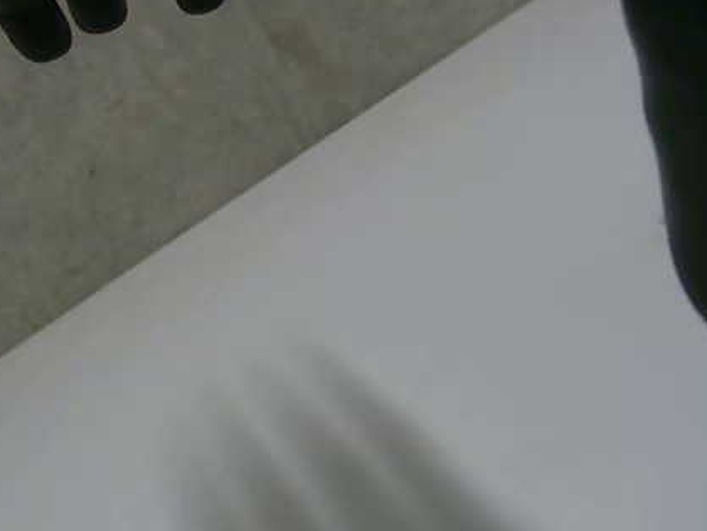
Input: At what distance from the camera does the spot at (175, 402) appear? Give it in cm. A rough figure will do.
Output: Looks like 38 centimeters.
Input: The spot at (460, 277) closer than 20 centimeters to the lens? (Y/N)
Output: N
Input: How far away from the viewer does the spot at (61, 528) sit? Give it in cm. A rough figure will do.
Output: Its depth is about 33 centimeters.
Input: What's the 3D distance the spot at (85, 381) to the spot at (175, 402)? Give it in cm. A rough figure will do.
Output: The distance is about 12 centimeters.
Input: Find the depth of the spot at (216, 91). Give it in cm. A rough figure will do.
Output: Somewhere near 64 centimeters.
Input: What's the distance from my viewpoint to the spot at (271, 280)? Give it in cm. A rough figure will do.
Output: The spot at (271, 280) sits about 45 centimeters away.
